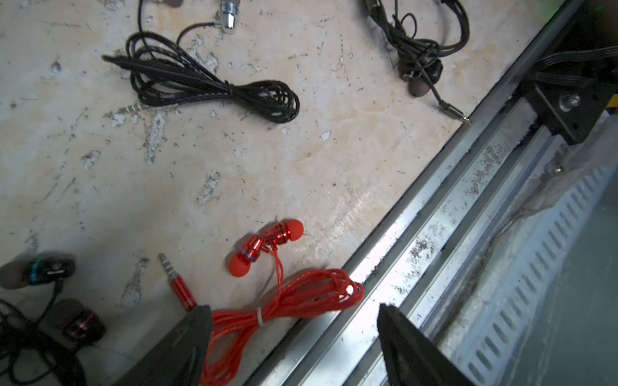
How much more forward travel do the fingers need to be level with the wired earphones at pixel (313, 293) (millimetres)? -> 25mm.
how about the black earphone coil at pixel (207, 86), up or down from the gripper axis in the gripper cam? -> Up.
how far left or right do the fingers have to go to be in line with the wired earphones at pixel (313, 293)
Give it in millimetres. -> Right 8mm.
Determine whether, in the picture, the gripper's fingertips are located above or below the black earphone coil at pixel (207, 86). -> Below.
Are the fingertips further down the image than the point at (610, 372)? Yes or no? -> No.
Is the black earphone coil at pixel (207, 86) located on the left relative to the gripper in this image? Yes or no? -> Yes.
